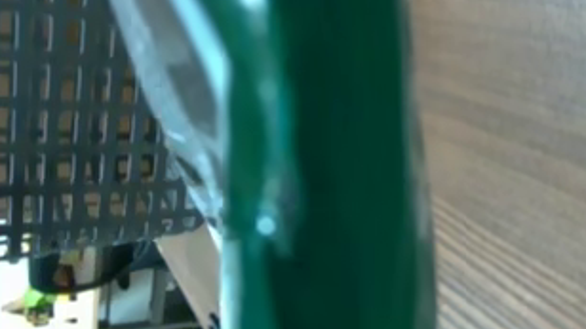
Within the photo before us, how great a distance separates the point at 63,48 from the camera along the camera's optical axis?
476 millimetres

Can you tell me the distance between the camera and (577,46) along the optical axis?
0.26 metres

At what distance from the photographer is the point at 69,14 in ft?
1.54

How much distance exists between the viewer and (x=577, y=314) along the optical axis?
0.829 ft

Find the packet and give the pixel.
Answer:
[314,156]

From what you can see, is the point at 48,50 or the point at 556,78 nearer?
the point at 556,78

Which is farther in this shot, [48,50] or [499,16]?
[48,50]

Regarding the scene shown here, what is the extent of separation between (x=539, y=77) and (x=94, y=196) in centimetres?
38.9

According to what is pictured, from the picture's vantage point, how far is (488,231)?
0.991 feet

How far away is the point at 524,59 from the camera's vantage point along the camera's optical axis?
28.2 cm

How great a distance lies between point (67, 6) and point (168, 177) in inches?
6.69

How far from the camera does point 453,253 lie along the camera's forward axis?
324mm

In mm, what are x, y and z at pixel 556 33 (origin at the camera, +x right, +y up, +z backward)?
(118, 59, -266)

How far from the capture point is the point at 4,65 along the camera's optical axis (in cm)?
46.1

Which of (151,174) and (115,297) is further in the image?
(115,297)

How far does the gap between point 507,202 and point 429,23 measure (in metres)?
0.12

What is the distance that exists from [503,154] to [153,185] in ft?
1.15

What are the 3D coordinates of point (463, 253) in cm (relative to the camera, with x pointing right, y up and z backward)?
(9.0, -4.7, -31.8)
